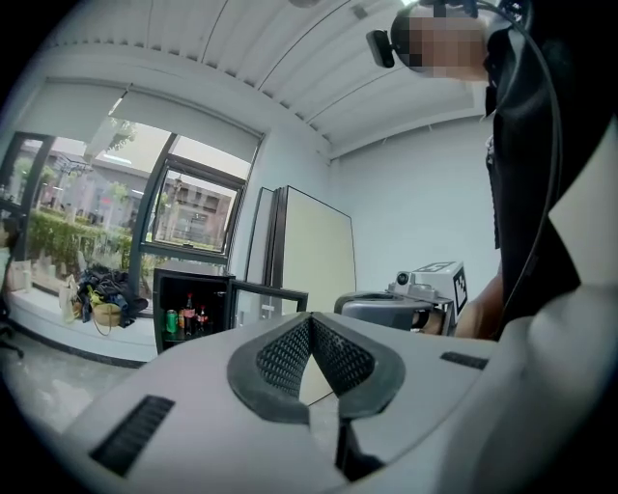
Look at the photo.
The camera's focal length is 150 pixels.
Q: What's the distance from my viewpoint to point [400, 251] in feet? Roughly is fine. Format: JSON
A: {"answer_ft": 4}
Q: Looking at this photo, what's the depth of point [261, 252] in feet? Roughly is fine. Format: JSON
A: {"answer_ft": 4}
Q: Say which is nearer to the lens: point [194, 308] or point [336, 233]. Format: JSON
A: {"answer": "point [194, 308]"}
